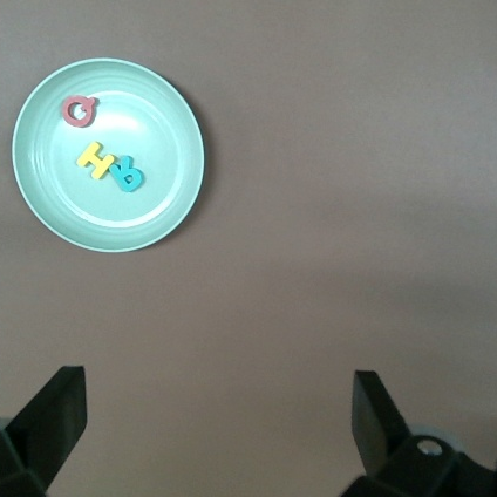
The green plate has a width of 197 mm.
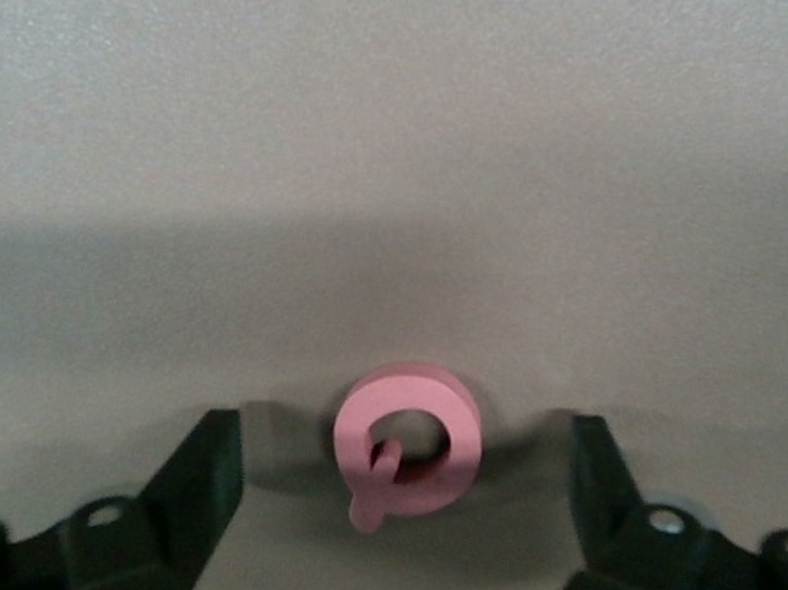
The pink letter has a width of 32 mm.
